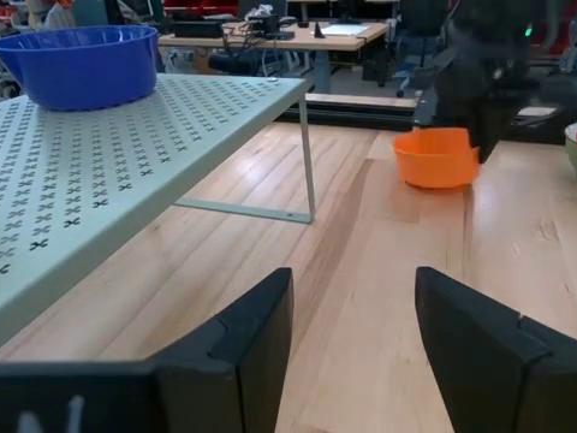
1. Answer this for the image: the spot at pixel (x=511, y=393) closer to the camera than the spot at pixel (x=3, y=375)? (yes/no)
No.
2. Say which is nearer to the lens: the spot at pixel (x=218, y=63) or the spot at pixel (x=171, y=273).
The spot at pixel (x=171, y=273).
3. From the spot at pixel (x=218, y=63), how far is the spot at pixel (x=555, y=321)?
About 249.2 cm.
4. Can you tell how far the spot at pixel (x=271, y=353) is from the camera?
About 7.8 cm.
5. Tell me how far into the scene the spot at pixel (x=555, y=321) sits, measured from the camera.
About 28.6 cm.
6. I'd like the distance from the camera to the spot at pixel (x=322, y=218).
About 44.0 cm.
